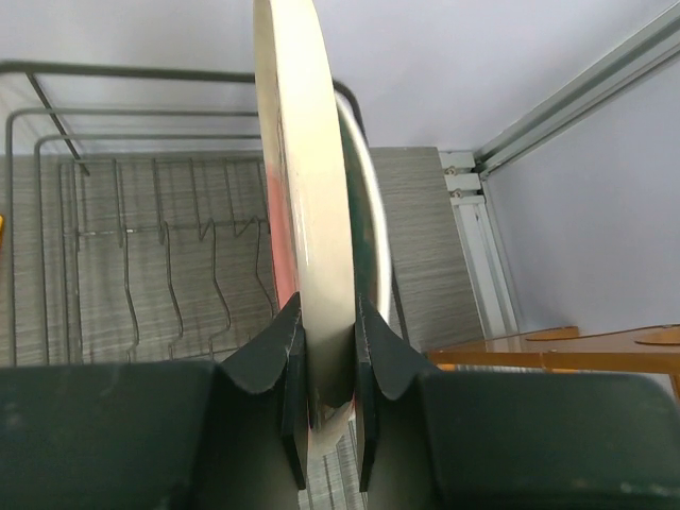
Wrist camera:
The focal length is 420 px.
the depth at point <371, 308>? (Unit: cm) Approximately 12.8 cm.
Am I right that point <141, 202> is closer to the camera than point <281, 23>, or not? Nope.
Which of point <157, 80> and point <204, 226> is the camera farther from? Point <204, 226>.
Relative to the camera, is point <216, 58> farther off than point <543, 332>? Nope.
